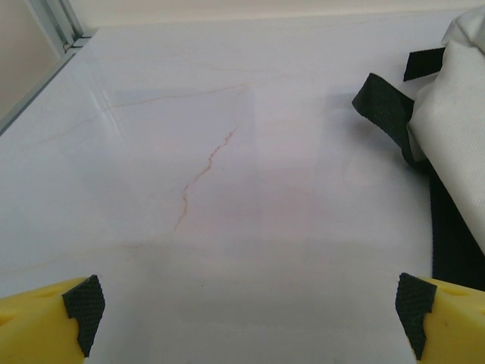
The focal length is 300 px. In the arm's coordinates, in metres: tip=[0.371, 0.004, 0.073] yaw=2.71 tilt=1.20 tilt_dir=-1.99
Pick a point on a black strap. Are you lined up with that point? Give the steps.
Black strap: pixel (423, 62)
Going straight down, the gripper lands at: (255, 345)
Error right in the picture ~ 0.157 m
Error up in the picture ~ 0.216 m
Picture right, in the arm's axes = (cos(yaw), sin(yaw)) = (cos(2.71), sin(2.71)) = (-0.908, 0.418)
Picture up, in the arm's axes = (-sin(yaw), cos(yaw)) = (-0.418, -0.908)
Move = error right * picture right + error up * picture up = 0.157 * (-0.908, 0.418) + 0.216 * (-0.418, -0.908) = (-0.233, -0.131) m
Goal = tip + move = (0.371, 0.004) + (-0.233, -0.131) = (0.138, -0.127) m
Distance to move = sqrt((-0.233)**2 + (-0.131)**2) = 0.267 m
Lined up (within 0.02 m)? 0.267 >= 0.02, so no
